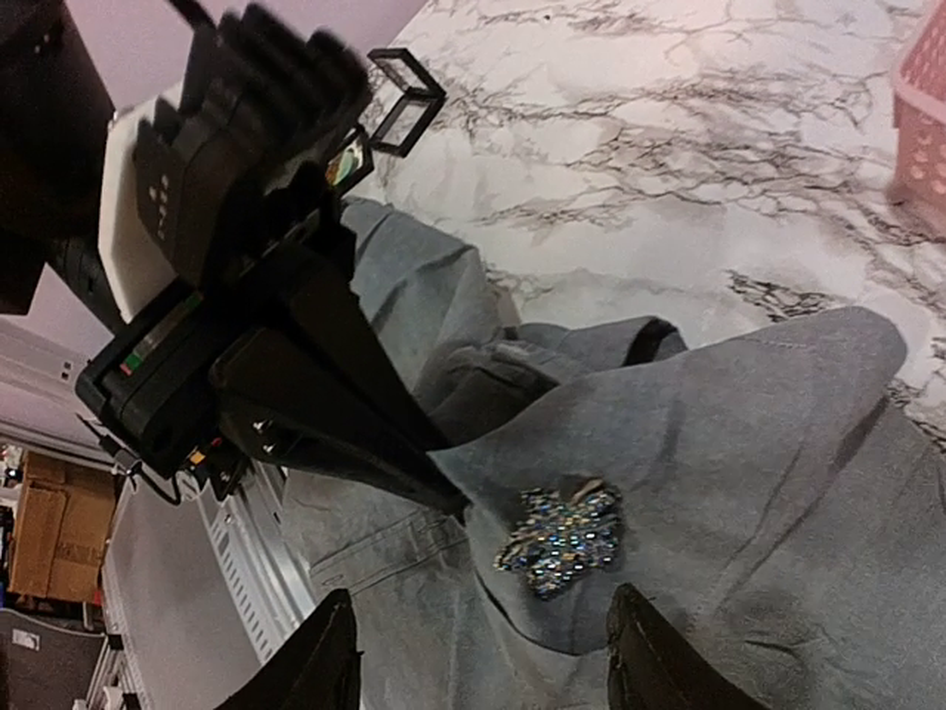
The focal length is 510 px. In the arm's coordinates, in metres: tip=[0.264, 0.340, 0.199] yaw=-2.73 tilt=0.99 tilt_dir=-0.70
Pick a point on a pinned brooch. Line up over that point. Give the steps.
Pinned brooch: at (566, 539)
Spot straight below the gripper: (595, 590)
Offset right in the picture ~ -0.001 m
Offset up in the picture ~ 0.017 m
Picture right, in the arm's axes = (cos(yaw), sin(yaw)) = (cos(-2.73), sin(-2.73)) = (-0.916, -0.400)
Picture up, in the arm's axes = (-sin(yaw), cos(yaw)) = (0.400, -0.916)
Move = offset right * picture right + offset up * picture up = -0.001 * (-0.916, -0.400) + 0.017 * (0.400, -0.916) = (0.008, -0.015) m
New position = tip + move = (0.264, 0.340) + (0.008, -0.015) = (0.272, 0.325) m
Length of the move = sqrt(0.008**2 + (-0.015)**2) = 0.017 m
Lined up to begin with (within 0.02 m)? 0.017 < 0.02, so yes
